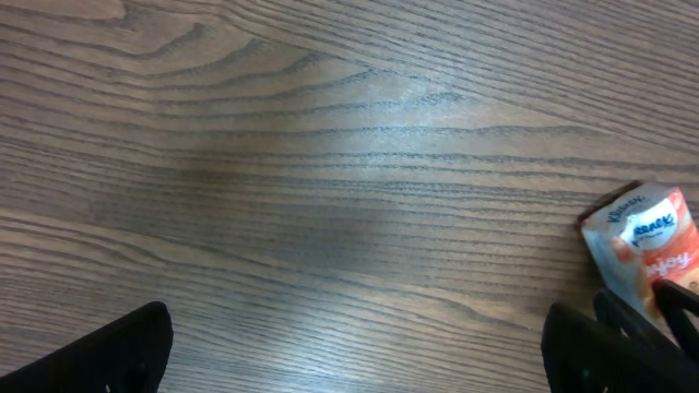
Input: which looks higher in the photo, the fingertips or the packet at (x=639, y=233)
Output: The packet at (x=639, y=233) is higher in the photo.
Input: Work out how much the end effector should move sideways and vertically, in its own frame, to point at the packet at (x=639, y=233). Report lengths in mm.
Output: Move the gripper 173mm to the right and 39mm down.
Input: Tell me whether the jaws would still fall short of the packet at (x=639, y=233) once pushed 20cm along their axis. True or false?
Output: false
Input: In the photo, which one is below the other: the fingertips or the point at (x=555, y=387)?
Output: In the photo, the point at (x=555, y=387) is below the fingertips.
